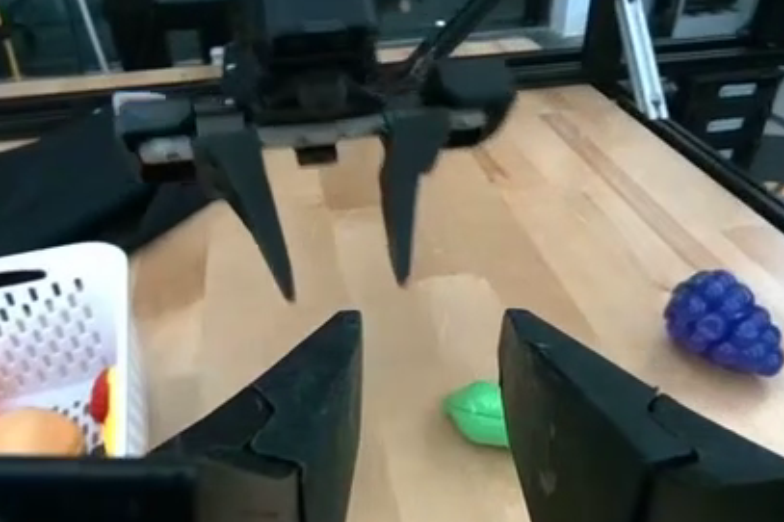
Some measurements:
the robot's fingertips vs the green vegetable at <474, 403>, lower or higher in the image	Higher.
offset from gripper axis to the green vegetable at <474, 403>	Right 40 mm and down 130 mm.
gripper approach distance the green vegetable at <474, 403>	162 mm.
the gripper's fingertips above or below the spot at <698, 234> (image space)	Below.
